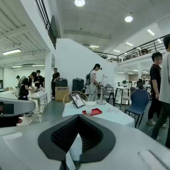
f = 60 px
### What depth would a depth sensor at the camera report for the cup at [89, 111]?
Approx. 2.0 feet.

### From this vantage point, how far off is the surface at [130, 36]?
Approx. 11.1 feet.

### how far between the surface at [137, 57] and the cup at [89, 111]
Approx. 16.1 feet.

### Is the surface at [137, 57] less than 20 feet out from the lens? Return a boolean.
True

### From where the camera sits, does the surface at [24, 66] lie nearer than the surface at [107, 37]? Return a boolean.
True

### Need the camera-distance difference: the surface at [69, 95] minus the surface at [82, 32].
Approx. -5.9 feet.

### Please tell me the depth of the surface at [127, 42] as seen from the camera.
Approx. 13.8 feet.

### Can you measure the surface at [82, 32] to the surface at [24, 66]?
Approx. 18.4 feet.

